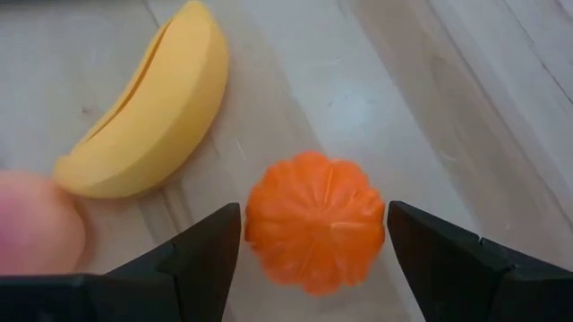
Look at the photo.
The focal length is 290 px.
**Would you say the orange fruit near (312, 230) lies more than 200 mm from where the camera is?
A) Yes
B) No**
B

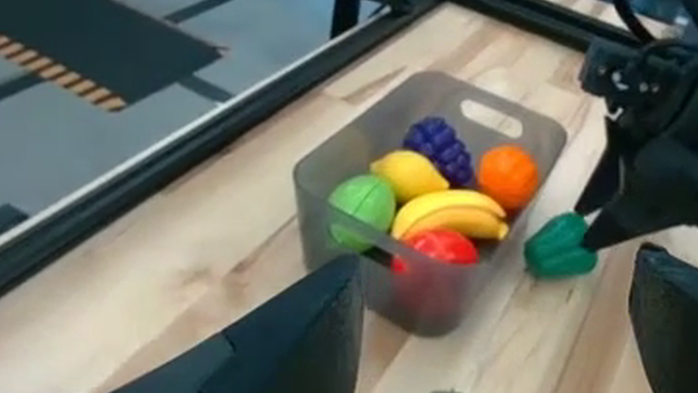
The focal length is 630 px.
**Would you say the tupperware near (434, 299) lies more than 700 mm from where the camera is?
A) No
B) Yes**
A

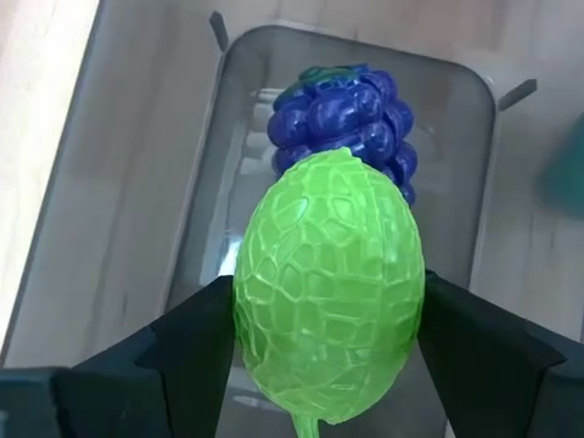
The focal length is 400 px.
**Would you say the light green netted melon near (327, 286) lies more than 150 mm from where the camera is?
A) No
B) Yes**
A

